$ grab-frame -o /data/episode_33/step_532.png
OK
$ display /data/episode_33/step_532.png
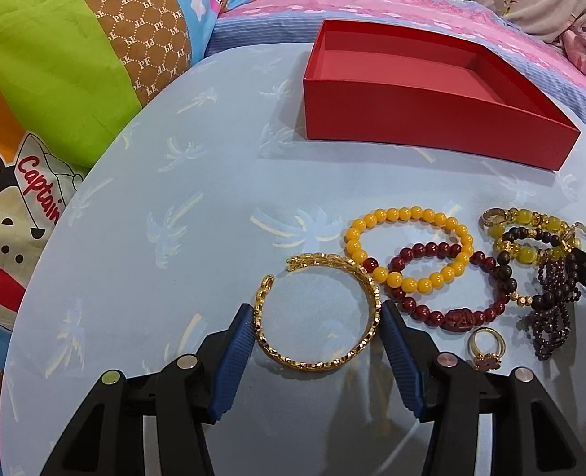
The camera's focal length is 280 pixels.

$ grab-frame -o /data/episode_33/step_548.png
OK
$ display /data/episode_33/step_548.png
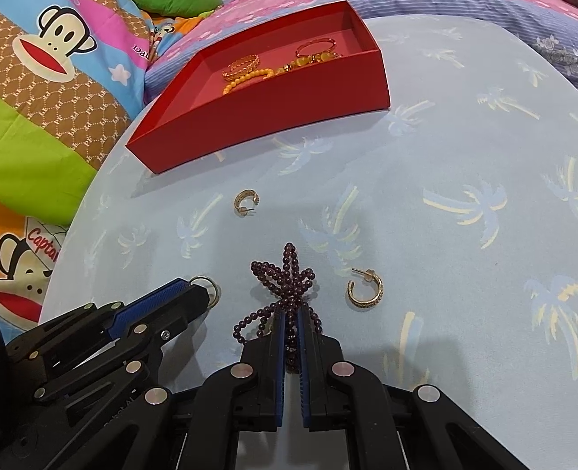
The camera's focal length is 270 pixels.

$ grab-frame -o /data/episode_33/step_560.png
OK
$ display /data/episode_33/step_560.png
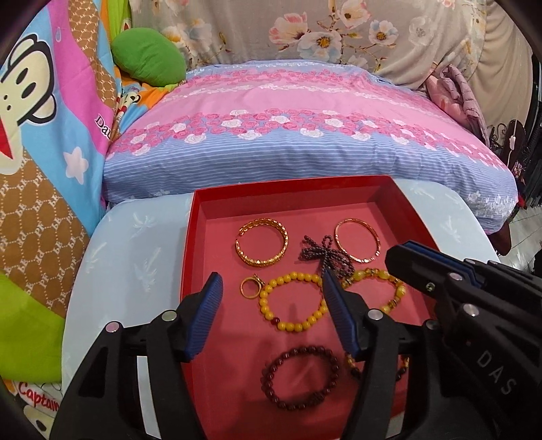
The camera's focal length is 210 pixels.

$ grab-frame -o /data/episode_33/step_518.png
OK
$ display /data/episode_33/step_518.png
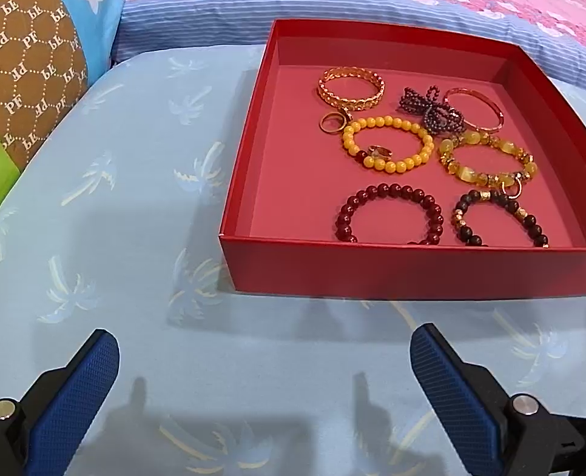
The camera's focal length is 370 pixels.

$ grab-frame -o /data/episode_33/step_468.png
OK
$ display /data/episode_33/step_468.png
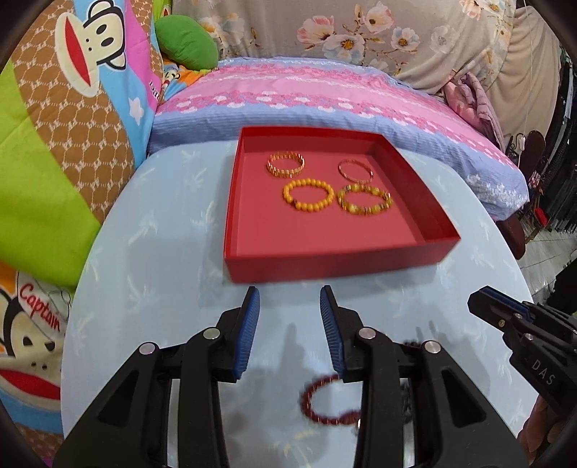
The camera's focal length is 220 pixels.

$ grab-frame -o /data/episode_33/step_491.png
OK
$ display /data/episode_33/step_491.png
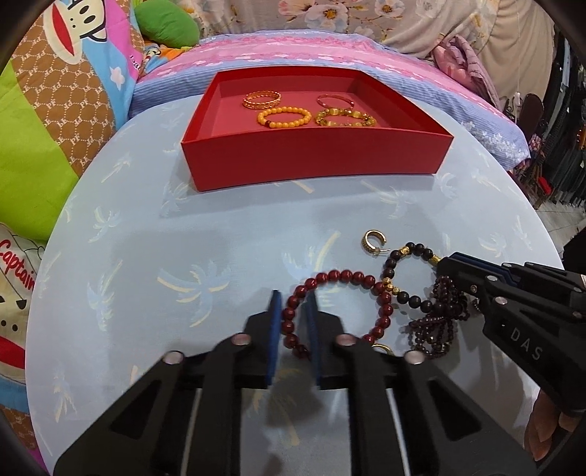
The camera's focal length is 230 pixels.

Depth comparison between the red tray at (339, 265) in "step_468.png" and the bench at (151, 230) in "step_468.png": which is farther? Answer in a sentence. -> I'd go with the bench.
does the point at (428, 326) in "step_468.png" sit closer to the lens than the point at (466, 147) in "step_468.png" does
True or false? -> true
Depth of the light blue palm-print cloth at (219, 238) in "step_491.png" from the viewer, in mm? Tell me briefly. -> Looks like 152 millimetres.
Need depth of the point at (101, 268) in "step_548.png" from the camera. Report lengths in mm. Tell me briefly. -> Somewhere near 228 millimetres.
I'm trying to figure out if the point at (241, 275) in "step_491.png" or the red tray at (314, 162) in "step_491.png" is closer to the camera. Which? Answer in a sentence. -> I'd say the point at (241, 275) in "step_491.png".
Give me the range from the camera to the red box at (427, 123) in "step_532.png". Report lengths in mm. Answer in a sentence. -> I'd say 166 millimetres.
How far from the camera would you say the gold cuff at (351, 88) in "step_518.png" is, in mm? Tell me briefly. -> Maybe 301 millimetres.
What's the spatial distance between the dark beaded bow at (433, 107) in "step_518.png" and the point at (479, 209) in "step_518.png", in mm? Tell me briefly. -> Looks like 100 millimetres.
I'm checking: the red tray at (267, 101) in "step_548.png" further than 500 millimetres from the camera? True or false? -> false
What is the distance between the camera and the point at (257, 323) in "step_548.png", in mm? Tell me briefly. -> Approximately 141 millimetres.
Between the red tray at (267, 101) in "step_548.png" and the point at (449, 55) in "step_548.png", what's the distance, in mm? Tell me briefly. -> Just about 200 millimetres.
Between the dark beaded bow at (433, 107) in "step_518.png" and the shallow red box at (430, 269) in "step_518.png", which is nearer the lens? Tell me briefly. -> The shallow red box, it seems.
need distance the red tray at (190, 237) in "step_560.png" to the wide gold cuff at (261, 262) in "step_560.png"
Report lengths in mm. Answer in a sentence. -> That's roughly 74 millimetres.
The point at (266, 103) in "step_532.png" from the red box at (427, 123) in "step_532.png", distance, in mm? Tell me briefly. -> approx 148 millimetres
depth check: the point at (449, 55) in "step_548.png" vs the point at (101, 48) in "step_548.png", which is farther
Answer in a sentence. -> The point at (101, 48) in "step_548.png" sits farther back.
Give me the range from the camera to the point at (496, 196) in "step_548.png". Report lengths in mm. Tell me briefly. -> 123 millimetres, roughly.
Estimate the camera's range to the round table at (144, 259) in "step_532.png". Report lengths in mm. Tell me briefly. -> Depth: 150 millimetres.
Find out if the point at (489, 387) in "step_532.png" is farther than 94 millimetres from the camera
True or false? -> false
